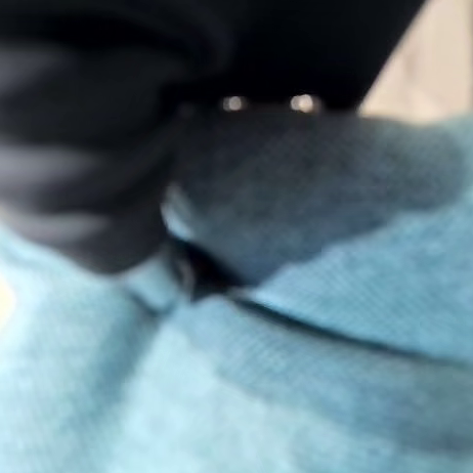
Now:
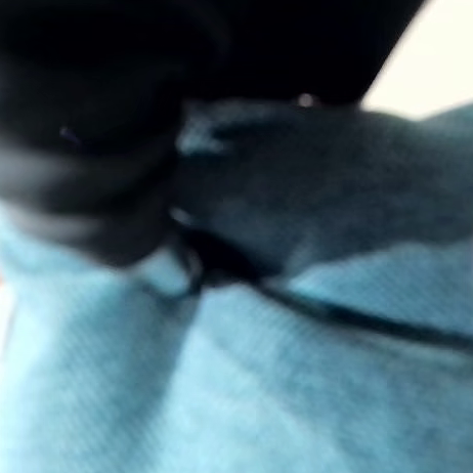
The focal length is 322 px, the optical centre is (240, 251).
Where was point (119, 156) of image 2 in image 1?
on the gripper
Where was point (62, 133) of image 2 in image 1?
on the gripper
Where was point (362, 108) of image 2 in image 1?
on the gripper
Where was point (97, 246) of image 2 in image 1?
on the gripper
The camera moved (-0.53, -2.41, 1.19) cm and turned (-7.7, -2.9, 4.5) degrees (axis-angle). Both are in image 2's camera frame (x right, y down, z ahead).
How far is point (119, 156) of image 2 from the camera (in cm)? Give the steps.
Same point in image 1: it moves with the camera, so can't triangulate
Depth by eye ≈ 5.7 cm
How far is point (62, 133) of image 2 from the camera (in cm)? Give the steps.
Same point in image 1: it moves with the camera, so can't triangulate
Depth by eye ≈ 4.9 cm
